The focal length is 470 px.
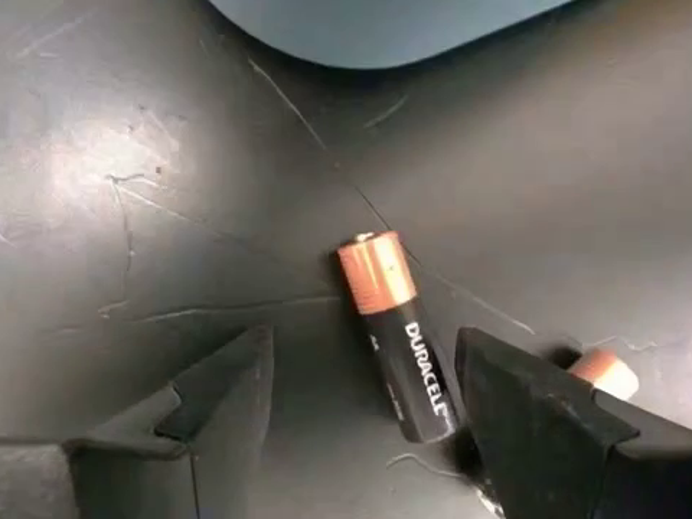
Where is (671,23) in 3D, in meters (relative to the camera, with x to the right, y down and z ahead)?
(0.097, -0.071, 0.145)

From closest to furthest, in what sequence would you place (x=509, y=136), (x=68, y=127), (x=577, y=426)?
(x=577, y=426), (x=68, y=127), (x=509, y=136)

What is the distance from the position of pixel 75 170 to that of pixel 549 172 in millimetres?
123

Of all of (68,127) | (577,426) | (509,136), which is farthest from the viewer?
(509,136)

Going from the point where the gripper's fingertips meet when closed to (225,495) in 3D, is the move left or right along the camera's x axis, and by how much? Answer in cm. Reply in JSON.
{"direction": "left", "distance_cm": 2.3}

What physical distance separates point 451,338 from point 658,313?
0.225ft

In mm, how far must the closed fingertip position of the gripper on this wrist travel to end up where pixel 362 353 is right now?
11

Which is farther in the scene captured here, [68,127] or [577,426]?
[68,127]

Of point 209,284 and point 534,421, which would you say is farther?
point 209,284

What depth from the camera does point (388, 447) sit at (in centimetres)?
12.3

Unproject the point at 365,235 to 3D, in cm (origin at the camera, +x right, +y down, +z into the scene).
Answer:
(0.5, -0.6, 11.9)

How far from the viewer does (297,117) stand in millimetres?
116

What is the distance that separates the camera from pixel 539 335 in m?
0.134

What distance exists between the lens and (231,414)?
7.1cm

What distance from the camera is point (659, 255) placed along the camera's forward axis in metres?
0.145

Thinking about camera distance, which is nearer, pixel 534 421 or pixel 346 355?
pixel 534 421

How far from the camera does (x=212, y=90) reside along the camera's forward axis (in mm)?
111

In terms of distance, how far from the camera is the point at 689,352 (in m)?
0.148

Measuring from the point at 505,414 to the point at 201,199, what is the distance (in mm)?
80

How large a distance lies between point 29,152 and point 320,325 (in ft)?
0.256

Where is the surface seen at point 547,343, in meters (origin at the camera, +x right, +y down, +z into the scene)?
(0.057, 0.024, 0.135)

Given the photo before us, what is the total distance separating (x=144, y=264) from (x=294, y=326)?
0.127ft

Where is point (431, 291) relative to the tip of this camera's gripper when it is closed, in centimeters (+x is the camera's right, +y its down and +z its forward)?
(1.8, -1.2, 1.6)

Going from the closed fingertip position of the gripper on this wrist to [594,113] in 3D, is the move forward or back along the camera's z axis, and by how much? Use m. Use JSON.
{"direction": "forward", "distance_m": 0.029}

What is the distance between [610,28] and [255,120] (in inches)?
4.24

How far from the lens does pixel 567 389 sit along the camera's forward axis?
0.238 ft

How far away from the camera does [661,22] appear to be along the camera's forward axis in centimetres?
14.4
